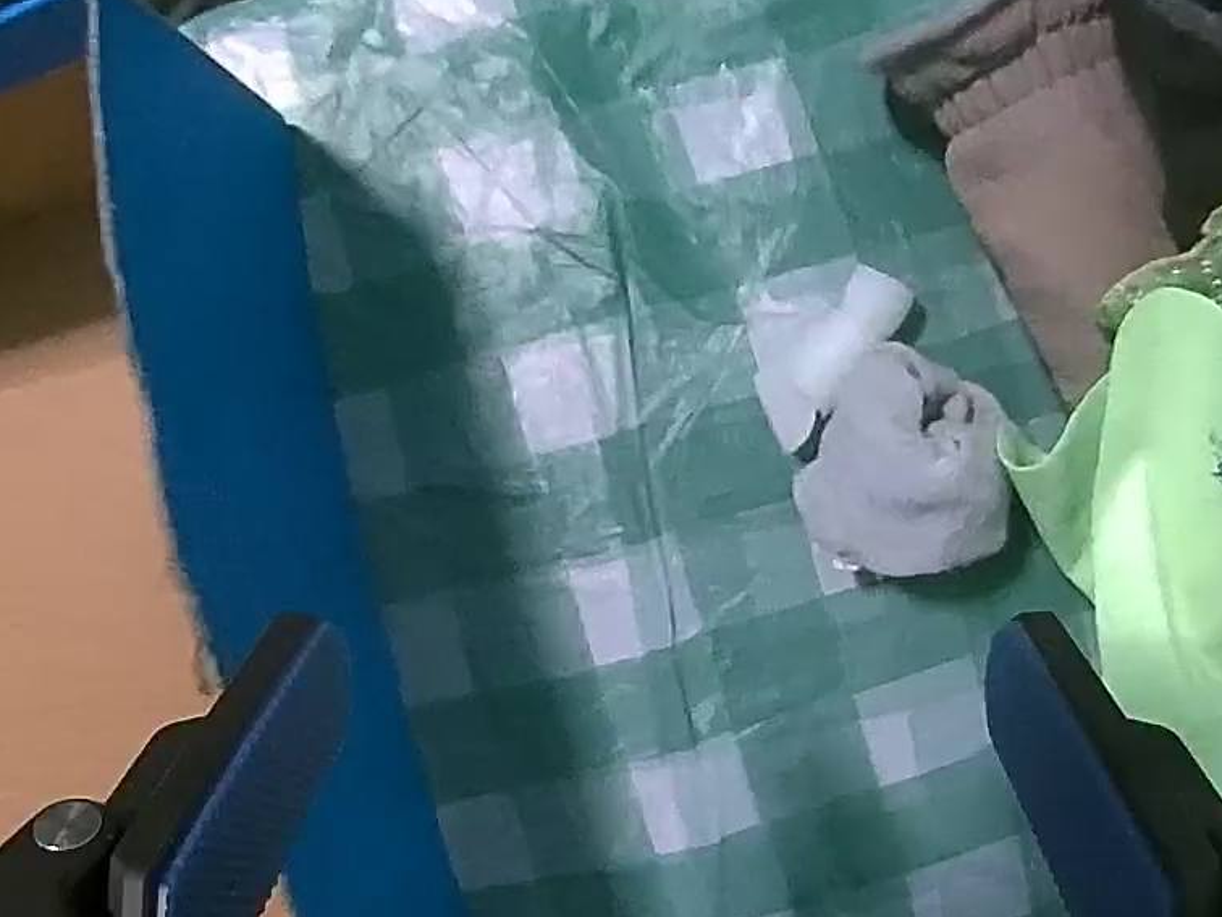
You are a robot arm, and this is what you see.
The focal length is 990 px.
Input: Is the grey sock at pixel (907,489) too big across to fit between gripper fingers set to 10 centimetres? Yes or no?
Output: No
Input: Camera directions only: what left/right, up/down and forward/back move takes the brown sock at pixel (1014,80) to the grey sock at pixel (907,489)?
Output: Left by 3.1 centimetres, down by 9.6 centimetres, back by 1.2 centimetres
